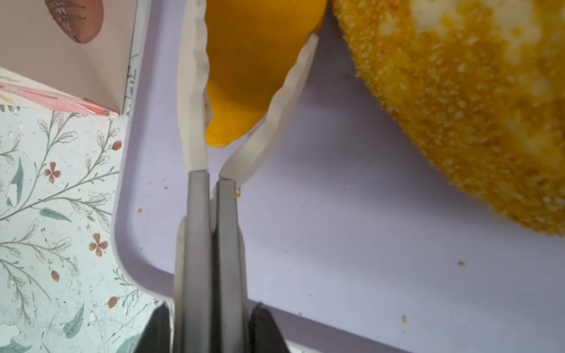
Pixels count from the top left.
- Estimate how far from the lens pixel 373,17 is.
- ~14.2 cm
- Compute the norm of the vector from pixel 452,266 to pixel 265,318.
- ~12.6 cm
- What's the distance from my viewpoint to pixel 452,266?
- ~18.4 cm
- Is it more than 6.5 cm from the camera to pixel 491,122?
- yep
